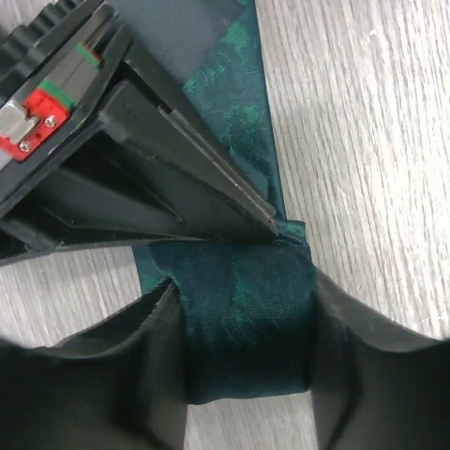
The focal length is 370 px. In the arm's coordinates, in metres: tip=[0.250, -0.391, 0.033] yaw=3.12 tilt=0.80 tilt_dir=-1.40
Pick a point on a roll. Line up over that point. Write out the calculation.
Roll: at (249, 318)
Going straight down, the gripper lands at: (250, 272)
Error right in the image ≈ 0.006 m
Error up in the image ≈ -0.007 m
Image right, in the arm's axes = (cos(yaw), sin(yaw)) = (cos(3.12), sin(3.12)) = (-1.000, 0.022)
Image up, in the arm's axes = (-sin(yaw), cos(yaw)) = (-0.022, -1.000)
Move = error right × image right + error up × image up = 0.006 × (-1.000, 0.022) + (-0.007) × (-0.022, -1.000) = (-0.006, 0.007) m
New position = tip + move = (0.250, -0.391) + (-0.006, 0.007) = (0.244, -0.384) m
Length of the move = √((-0.006)² + 0.007²) = 0.009 m
Lined up already (within 0.02 m)? 0.009 < 0.02, so yes
